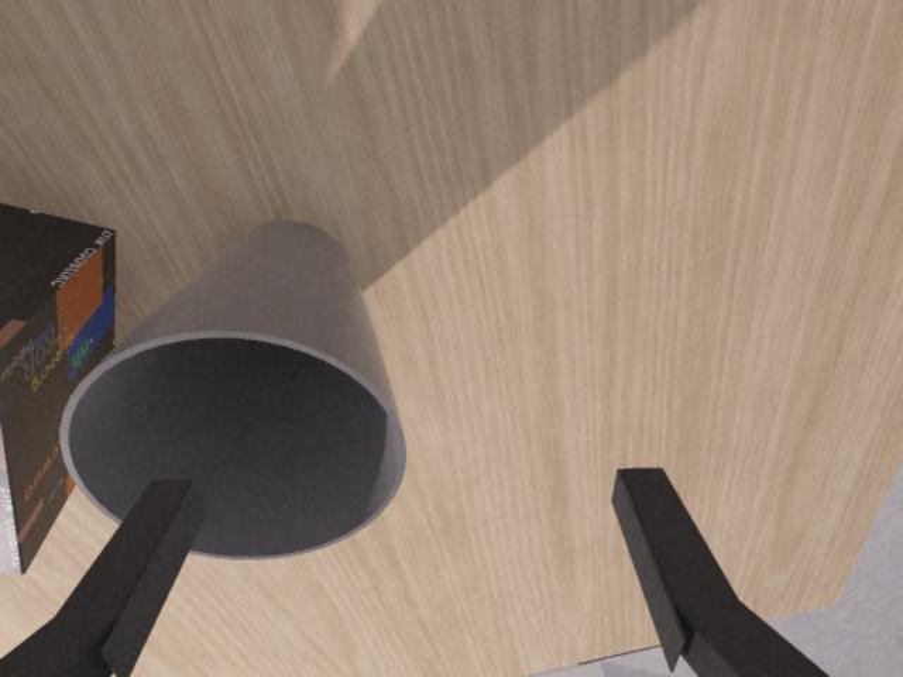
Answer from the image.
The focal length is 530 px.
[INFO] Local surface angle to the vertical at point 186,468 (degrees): 8 degrees
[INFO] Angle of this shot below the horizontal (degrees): 54 degrees
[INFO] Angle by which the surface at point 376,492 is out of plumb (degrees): 7 degrees
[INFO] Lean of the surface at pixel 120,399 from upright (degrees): 8 degrees
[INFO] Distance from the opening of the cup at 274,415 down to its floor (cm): 10.2 cm
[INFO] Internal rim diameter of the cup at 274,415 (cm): 8.2 cm
